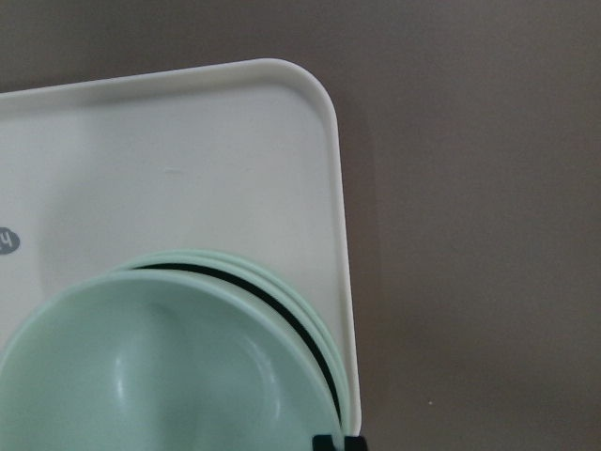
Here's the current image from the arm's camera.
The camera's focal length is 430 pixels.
### Quick one: depth of the spot at pixel (x=192, y=182) (centimetres)?
23 cm

### Quick one: depth of the spot at pixel (x=50, y=100) (centimetres)?
23 cm

### Quick one: depth of the spot at pixel (x=224, y=191) (centimetres)?
23 cm

### Quick one: depth of the spot at pixel (x=143, y=62) (centimetres)?
23 cm

### Quick one: depth of the spot at pixel (x=245, y=35) (centimetres)?
22 cm

### Quick one: depth of the spot at pixel (x=452, y=426) (centimetres)?
24 cm

### Depth to the spot at pixel (x=172, y=143), please. In centimetres, please.
23 cm

